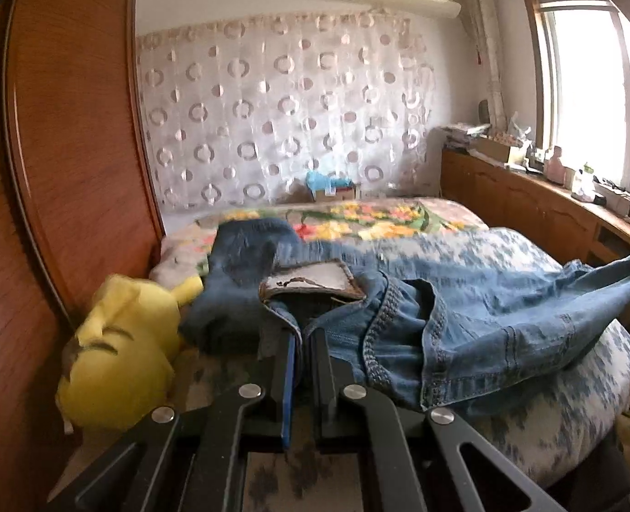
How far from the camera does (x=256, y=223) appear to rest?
454 mm

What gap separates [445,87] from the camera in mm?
1776

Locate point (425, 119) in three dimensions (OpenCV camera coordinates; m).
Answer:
(0.865, -1.064, 1.881)

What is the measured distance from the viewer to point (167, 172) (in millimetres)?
1785

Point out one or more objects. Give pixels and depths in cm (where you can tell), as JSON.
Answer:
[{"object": "small box", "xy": [338, 195]}, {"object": "yellow plush toy", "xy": [122, 353], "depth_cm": 35.4}, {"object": "wooden wardrobe", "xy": [59, 165]}]

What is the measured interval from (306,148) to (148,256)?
135.4cm

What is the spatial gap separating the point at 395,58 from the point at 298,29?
728mm

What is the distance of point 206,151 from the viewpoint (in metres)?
1.771

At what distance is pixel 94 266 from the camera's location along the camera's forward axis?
601 millimetres

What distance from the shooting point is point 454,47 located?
5.268ft

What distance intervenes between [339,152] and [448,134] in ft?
3.052

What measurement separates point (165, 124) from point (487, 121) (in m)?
2.434

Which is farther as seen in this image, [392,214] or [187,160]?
[187,160]

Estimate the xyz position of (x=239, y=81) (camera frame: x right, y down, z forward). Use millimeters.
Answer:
(-495, -1183, 1588)

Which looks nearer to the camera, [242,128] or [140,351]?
[140,351]

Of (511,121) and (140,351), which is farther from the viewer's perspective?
(511,121)

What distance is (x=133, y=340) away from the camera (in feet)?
1.304

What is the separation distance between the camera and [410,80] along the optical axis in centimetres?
172.4
